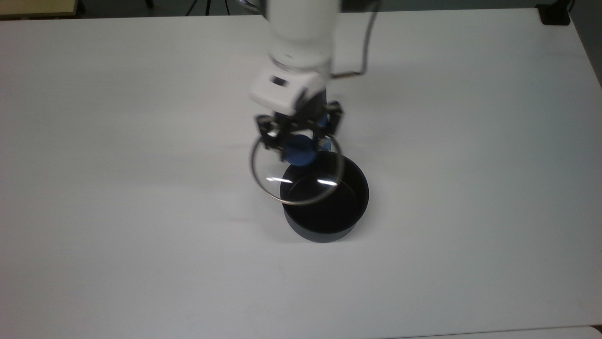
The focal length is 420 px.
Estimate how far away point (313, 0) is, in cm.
46.2
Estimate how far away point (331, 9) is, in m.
0.485
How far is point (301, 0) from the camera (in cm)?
46.1
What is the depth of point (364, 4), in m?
0.577
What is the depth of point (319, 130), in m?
0.677
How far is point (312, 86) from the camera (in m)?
0.553
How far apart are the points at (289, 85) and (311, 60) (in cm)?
4.2
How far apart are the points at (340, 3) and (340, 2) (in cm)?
0.2
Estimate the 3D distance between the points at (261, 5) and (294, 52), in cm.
7.9
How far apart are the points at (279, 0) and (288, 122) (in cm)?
21.5
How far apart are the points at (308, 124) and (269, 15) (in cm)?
19.7
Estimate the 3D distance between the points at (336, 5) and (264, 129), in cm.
22.5
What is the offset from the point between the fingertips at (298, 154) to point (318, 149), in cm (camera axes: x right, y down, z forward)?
3.3, -0.9, -1.5
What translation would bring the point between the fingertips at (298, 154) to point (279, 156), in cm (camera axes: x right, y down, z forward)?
-3.4, 0.3, -2.1
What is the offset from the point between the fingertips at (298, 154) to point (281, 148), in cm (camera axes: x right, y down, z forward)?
-2.8, -0.9, -4.8
